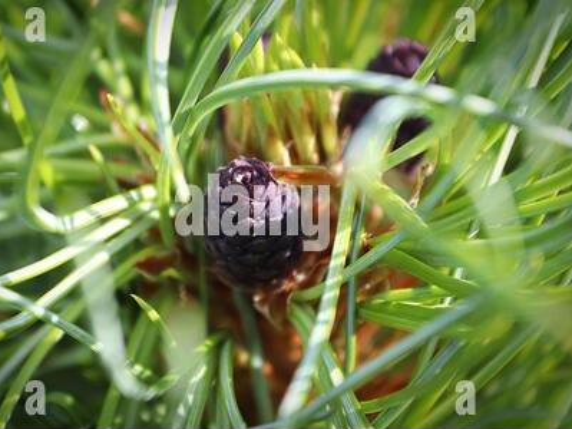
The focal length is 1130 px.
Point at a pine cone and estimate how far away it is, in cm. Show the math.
Pixel: (397, 66)
Opposite edges: (399, 167), (400, 40)
Size in pixels = sqrt((400 - 399)^2 + (167 - 40)^2) = 127 px
Physical size: about 1.8 cm
Distance = focal length * physical size / size in pixels = 1130 * 1.8 / 127 = 16.0 cm
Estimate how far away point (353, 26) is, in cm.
18.6
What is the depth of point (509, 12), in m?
0.174
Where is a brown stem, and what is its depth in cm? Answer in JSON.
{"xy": [306, 175], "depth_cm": 15.0}
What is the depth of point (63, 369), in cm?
18.2
